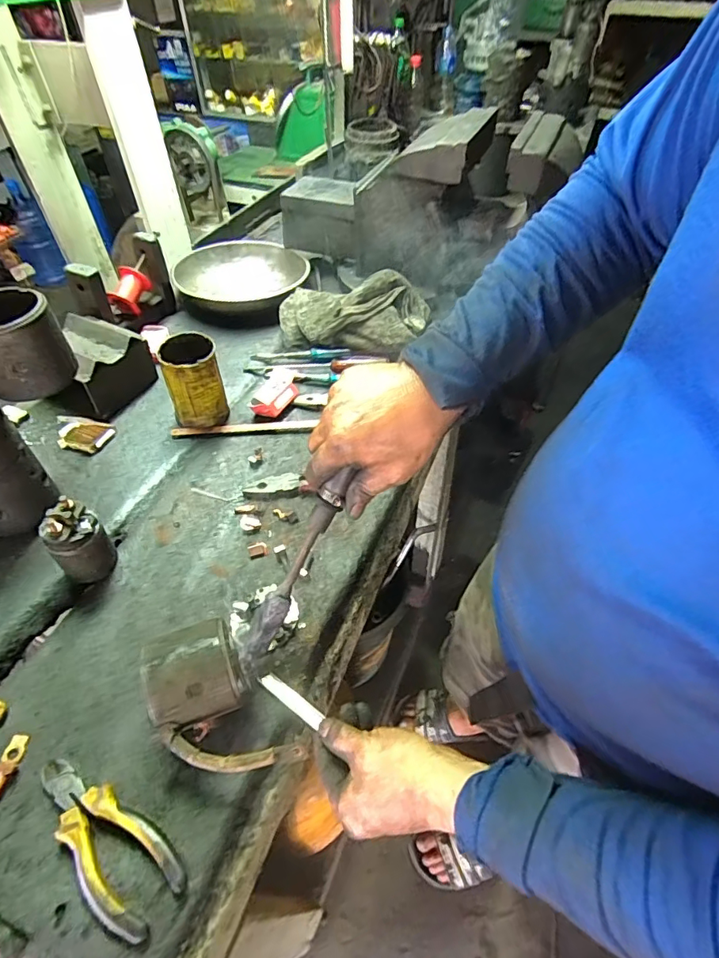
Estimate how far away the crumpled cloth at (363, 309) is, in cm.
78.1
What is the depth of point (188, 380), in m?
0.622
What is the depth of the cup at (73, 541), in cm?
50.2
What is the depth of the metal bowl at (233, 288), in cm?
90.8
